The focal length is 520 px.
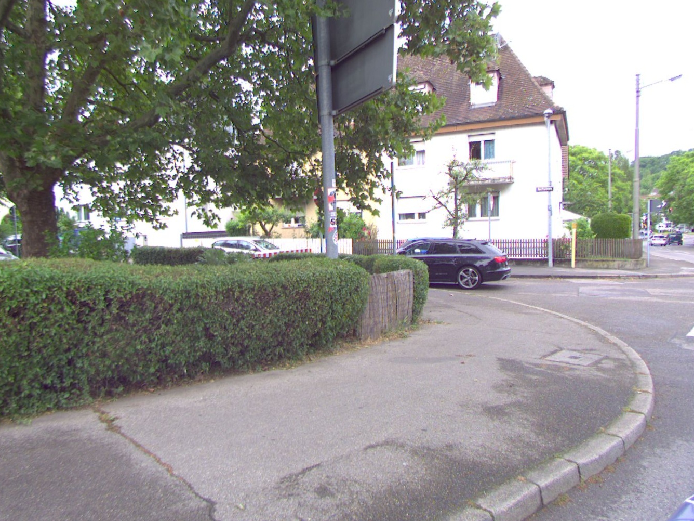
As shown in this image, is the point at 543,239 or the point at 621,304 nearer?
the point at 621,304

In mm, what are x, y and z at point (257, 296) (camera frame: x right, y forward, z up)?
(-876, 4951, -335)

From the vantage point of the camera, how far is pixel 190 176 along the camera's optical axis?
325 inches

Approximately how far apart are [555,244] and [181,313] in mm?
20241

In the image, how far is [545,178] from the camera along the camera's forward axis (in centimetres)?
2589

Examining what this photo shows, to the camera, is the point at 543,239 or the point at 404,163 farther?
the point at 404,163

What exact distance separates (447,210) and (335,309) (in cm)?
2256

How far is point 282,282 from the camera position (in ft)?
16.6

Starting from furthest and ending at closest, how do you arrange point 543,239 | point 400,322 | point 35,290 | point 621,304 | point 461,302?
point 543,239 > point 621,304 > point 461,302 > point 400,322 > point 35,290

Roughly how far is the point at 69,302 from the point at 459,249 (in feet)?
43.9

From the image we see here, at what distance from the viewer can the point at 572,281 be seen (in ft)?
58.1

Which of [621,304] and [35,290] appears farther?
[621,304]

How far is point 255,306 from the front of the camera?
486 cm

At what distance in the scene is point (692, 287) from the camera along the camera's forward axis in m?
16.0

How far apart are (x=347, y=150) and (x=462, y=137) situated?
1767 cm

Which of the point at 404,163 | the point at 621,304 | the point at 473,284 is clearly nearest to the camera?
the point at 621,304

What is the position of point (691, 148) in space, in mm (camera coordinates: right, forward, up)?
(46756, 76154, 14762)

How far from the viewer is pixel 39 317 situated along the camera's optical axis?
3605 mm

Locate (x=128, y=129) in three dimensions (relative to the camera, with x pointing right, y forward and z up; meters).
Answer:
(-3.27, 7.34, 1.89)

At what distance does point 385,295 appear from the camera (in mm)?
7246

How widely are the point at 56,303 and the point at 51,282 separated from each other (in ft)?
0.81

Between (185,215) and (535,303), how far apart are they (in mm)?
27137

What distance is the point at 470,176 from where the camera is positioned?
944 inches
